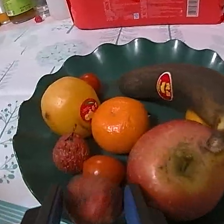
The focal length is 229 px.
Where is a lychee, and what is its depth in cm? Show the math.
Location: (70, 153)
Edge pixels: (55, 164), (87, 143)
Apparent size = √((87 - 55)² + (164 - 143)²) = 38 px
True size ≈ 3.1 cm
Depth = focal length · true size / apparent size = 229 · 3.1 / 38 = 18.7 cm
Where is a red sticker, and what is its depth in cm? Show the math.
Location: (89, 109)
Edge pixels: (82, 119), (93, 98)
Apparent size = √((93 - 82)² + (119 - 98)²) = 24 px
True size ≈ 2.0 cm
Depth = focal length · true size / apparent size = 229 · 2.0 / 24 = 19.1 cm
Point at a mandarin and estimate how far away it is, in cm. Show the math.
Location: (120, 124)
Edge pixels: (99, 146), (138, 100)
Apparent size = √((138 - 99)² + (146 - 100)²) = 60 px
True size ≈ 4.6 cm
Depth = focal length · true size / apparent size = 229 · 4.6 / 60 = 17.6 cm
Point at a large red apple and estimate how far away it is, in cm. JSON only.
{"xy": [180, 168], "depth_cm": 11.4}
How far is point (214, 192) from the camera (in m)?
0.107
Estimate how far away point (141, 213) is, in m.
0.089
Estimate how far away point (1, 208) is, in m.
0.178
